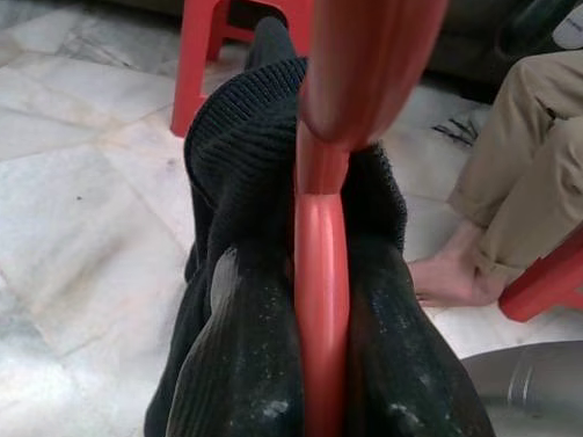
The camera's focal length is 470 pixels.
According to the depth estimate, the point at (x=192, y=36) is 101.5 cm from the camera.
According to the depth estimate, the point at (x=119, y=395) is 79.5 cm from the camera.
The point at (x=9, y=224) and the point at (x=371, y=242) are 103.6 cm apart.
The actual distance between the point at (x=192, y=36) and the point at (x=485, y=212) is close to 71.5 cm.
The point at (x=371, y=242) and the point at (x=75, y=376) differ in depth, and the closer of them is the point at (x=371, y=242).
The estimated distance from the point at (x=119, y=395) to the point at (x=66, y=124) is 67.8 cm.
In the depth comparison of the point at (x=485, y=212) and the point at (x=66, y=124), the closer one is the point at (x=485, y=212).
